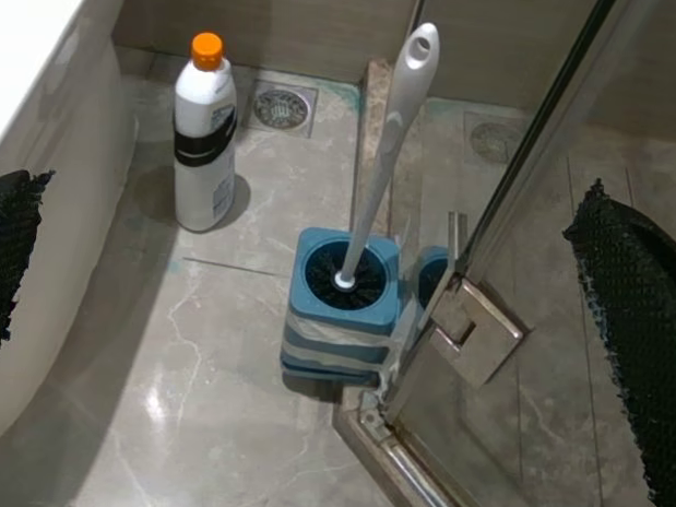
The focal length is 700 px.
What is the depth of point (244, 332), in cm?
81.9
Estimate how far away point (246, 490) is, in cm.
71.1
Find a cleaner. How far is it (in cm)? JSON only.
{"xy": [204, 138], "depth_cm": 76.1}
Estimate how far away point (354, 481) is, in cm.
72.0
